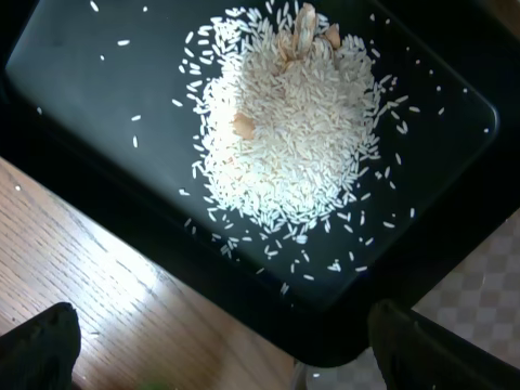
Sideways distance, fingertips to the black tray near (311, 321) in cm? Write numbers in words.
Right by six centimetres.
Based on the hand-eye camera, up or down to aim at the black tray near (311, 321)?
Down.
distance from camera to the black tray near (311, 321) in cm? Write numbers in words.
Twenty-three centimetres.
